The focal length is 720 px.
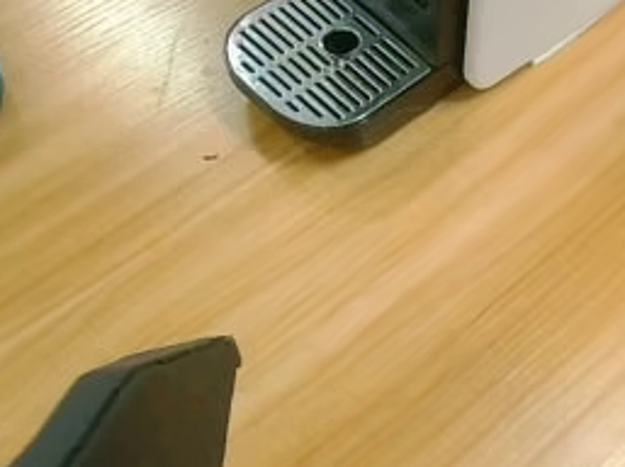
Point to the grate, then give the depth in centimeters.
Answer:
(339, 52), 38.7 centimeters

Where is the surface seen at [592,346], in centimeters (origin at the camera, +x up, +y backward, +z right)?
(-4.8, -31.4, 12.6)

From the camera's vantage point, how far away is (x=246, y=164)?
1.267 feet

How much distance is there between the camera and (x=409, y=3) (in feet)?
1.204

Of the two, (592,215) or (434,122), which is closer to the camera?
(592,215)

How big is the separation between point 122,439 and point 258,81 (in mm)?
302

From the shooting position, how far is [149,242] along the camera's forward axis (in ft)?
1.199

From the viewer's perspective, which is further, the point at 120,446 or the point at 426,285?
the point at 426,285

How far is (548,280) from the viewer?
335 mm

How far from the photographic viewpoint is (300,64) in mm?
384

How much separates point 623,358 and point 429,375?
9.2 centimetres

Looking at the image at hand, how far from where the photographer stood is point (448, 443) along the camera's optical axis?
0.296m

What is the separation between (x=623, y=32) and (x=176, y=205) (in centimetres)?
26.6

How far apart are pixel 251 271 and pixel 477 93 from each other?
6.15 inches

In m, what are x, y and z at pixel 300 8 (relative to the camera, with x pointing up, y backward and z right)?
(0.109, -0.403, -0.003)

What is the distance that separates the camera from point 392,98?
370 mm

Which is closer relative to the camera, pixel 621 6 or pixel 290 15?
pixel 290 15

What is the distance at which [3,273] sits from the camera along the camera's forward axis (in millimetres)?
361
